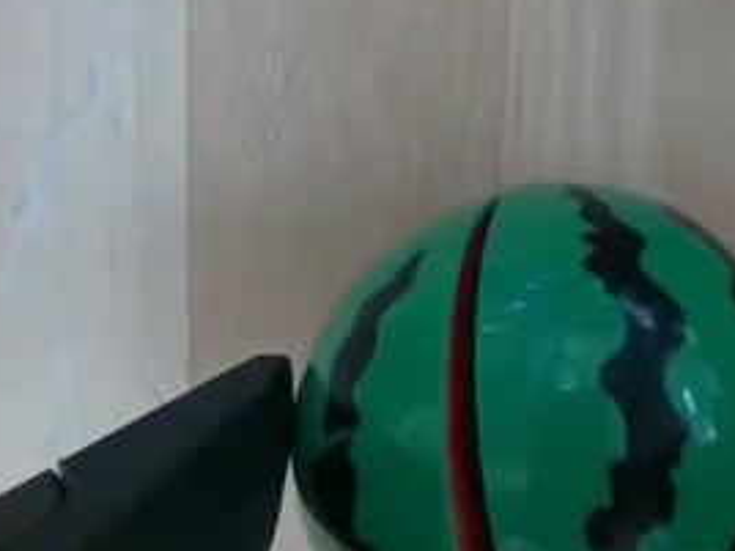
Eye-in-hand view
The melon located at (549, 442) is at a depth of 0.087 meters.
The distance between the lens and the point at (237, 1) is 0.134 meters.
The vector from the melon located at (549, 442) to the point at (451, 61) has a length of 0.068 meters.
Between the point at (681, 270) and the point at (434, 204), the lens is nearest to the point at (681, 270).
